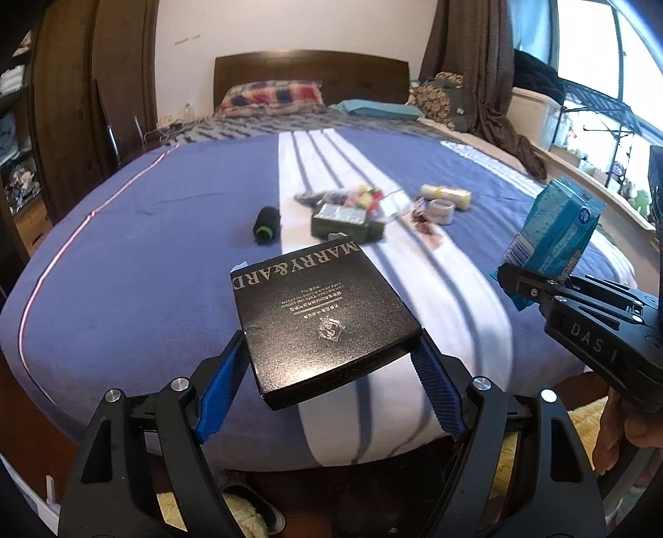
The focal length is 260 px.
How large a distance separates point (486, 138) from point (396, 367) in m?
1.553

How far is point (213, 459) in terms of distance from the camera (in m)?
0.140

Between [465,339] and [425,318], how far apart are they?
0.043 metres

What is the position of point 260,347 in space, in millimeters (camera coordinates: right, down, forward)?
(-29, 32, 95)

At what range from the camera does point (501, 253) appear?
27.2 cm

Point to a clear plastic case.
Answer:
[392, 203]

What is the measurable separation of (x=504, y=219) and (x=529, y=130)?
1229 mm

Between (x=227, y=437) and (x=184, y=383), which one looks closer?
(x=184, y=383)

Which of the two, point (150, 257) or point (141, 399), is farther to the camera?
point (150, 257)

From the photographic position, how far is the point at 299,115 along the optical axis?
4.088ft

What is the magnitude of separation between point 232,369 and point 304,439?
0.369ft

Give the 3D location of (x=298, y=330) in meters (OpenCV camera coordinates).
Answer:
(-0.014, 0.025, 0.101)

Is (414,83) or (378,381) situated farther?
(414,83)

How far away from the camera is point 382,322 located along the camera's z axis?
102 mm

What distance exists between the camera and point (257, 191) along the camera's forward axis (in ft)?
1.282

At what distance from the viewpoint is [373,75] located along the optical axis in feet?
4.982

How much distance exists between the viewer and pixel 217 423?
0.068 metres

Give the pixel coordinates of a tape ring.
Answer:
(440, 206)

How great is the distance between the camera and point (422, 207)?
341mm

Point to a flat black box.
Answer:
(321, 321)
